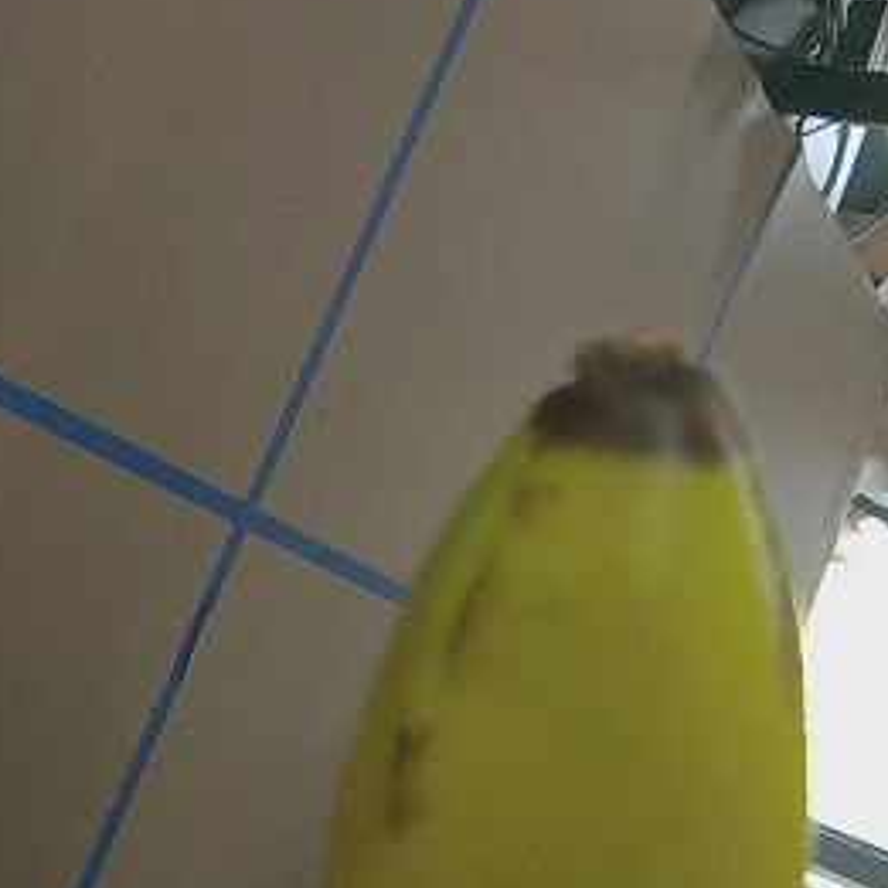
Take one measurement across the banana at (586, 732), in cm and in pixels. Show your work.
Real size ~ 3.5 cm
Endpoints: (370, 701), (804, 765)
Size in the image = sqrt((804 - 370)**2 + (765 - 701)**2) = 439 px
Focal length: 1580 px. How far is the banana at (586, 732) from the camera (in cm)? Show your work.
Distance = focal length * real size / size in the image = 1580 * 3.5 / 439 = 12.6 cm
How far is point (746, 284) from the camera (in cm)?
108.2
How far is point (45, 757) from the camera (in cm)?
62.0
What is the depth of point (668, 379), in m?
0.137
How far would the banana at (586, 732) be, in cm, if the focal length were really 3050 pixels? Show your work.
Distance = focal length * real size / size in the image = 3050 * 3.5 / 439 = 24.3 cm
